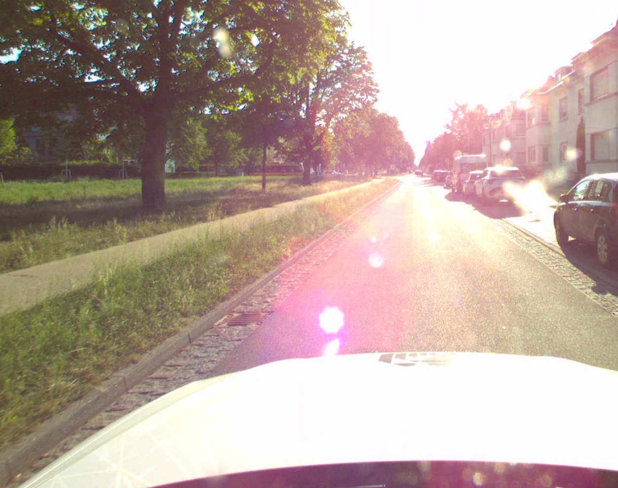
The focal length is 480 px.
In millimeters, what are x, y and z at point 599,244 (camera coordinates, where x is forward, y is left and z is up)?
(7017, -4659, -75)

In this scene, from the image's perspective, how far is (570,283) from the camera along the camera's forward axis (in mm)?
6165

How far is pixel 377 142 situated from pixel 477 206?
53262 mm

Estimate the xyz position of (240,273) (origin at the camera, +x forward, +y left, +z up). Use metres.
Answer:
(7.41, 0.90, -0.38)

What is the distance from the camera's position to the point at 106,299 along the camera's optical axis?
238 inches

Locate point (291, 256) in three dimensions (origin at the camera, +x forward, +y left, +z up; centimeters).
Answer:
(881, 22, -20)

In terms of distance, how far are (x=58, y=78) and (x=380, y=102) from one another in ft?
79.5

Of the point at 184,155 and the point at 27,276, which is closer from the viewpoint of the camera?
the point at 27,276

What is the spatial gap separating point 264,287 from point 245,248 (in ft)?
4.70

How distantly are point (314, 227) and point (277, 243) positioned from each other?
6.95 feet

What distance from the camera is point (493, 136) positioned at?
55155 millimetres

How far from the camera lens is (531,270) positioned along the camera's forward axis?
694cm

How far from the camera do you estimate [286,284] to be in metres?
7.08

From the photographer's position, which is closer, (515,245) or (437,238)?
(515,245)

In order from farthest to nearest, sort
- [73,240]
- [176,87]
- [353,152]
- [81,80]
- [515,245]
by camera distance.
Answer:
1. [353,152]
2. [81,80]
3. [176,87]
4. [73,240]
5. [515,245]

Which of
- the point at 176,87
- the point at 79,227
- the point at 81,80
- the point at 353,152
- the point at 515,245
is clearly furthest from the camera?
the point at 353,152

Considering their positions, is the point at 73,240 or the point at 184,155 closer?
the point at 73,240

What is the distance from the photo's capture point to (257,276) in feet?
23.7

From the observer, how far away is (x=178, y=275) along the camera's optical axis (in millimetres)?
7218

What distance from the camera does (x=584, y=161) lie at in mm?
24126

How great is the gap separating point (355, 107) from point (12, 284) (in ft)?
94.7

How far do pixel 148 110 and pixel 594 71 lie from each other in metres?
20.4

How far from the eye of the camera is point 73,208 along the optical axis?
18.4 m
